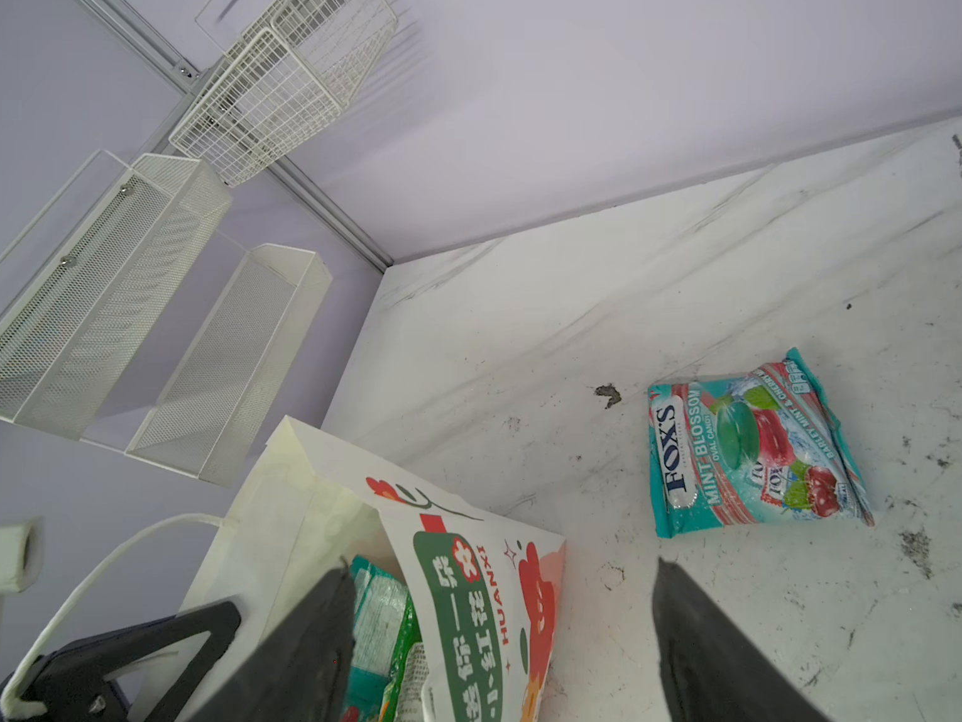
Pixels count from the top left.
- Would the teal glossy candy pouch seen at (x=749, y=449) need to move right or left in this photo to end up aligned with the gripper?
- Left.
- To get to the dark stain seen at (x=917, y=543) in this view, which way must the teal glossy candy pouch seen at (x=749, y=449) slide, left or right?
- Right.
